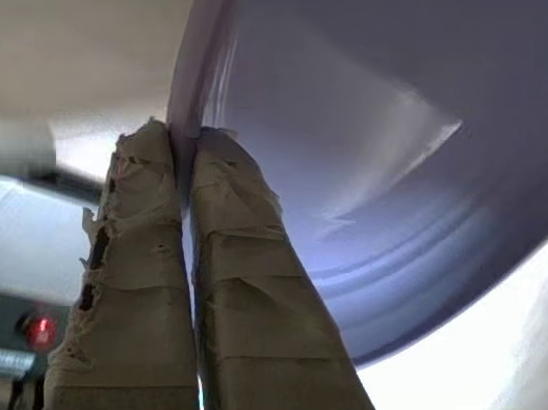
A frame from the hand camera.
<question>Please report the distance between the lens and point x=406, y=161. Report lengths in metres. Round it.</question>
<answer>0.23 m</answer>
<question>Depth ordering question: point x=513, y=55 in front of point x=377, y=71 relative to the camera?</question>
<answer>Nope</answer>
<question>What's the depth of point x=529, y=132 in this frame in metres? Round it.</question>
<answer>0.25 m</answer>
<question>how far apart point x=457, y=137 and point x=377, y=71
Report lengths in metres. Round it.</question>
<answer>0.05 m</answer>
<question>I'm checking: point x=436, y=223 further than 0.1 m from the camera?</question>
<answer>Yep</answer>
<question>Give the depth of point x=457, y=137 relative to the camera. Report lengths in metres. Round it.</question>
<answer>0.24 m</answer>
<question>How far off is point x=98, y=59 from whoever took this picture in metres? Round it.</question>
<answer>0.25 m</answer>
